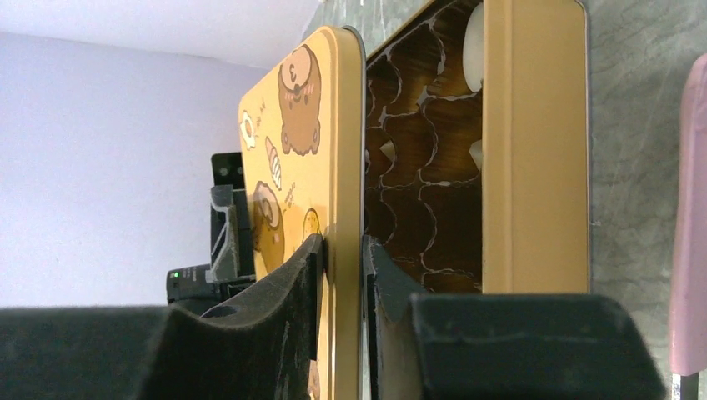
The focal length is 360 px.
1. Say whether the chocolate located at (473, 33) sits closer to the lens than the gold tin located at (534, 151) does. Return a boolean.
false
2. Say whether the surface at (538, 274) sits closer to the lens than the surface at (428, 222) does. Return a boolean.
true
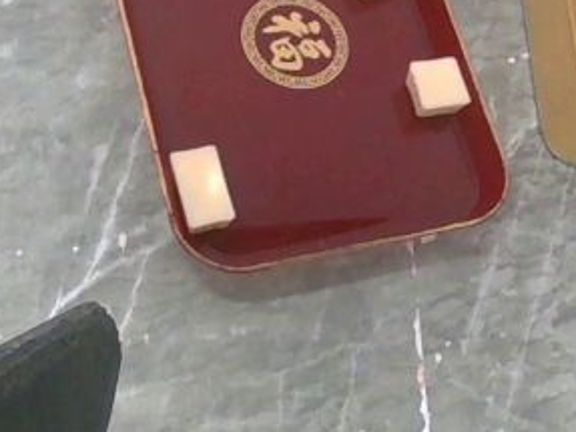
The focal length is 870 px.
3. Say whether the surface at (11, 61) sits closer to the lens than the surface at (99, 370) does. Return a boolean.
false
